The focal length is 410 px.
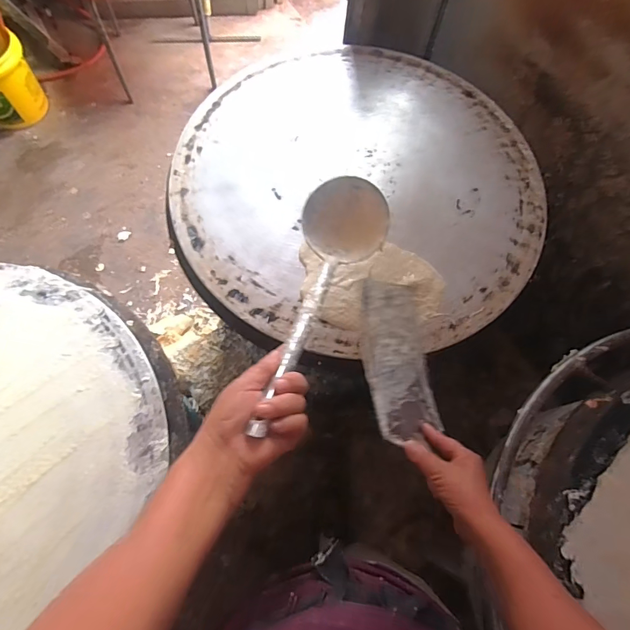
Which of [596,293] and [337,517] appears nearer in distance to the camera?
[596,293]

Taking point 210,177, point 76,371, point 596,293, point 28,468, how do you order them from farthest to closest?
1. point 596,293
2. point 210,177
3. point 76,371
4. point 28,468

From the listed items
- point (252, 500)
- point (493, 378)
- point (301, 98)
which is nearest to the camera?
point (301, 98)

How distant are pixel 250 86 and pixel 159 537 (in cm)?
74.0

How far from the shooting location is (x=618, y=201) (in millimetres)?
852

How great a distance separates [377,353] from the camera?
544 mm

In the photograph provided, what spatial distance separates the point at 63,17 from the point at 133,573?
1.93 metres

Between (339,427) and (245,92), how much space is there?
0.90 metres

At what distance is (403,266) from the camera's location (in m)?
0.62

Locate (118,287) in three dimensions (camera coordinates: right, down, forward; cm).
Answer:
(-66.3, -9.3, 138.2)

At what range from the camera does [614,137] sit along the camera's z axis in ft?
2.60

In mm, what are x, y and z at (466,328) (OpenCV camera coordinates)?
(227, 20, 612)

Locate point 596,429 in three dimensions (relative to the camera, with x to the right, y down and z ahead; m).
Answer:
(0.375, 0.152, 0.545)

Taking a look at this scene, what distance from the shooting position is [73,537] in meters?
0.50

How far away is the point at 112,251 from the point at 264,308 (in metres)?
1.07

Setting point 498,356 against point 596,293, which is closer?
point 596,293

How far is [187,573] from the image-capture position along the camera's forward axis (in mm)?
297

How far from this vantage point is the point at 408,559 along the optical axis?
107.3 centimetres

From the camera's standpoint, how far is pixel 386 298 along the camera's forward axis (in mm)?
573

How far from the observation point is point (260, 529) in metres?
1.14

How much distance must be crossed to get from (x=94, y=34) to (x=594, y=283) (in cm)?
189.8

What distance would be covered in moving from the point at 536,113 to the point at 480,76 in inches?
5.93

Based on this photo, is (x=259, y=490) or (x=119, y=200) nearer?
(x=259, y=490)
